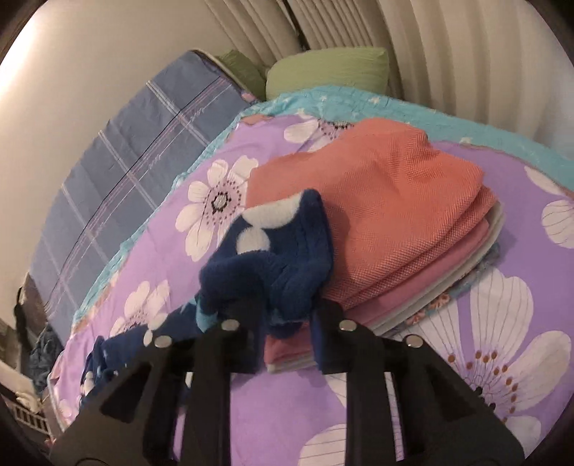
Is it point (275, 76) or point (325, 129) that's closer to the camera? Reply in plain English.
Point (325, 129) is nearer.
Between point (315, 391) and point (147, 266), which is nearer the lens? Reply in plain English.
It's point (315, 391).
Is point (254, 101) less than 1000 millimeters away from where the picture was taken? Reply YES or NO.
YES.
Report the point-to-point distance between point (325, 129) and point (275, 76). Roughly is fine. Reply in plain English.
I'd say 530 millimeters.
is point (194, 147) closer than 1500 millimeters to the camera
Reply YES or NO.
YES.
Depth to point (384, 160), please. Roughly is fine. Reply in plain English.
Depth: 161 millimeters.
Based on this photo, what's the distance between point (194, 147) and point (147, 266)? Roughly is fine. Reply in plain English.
504 millimeters or so.
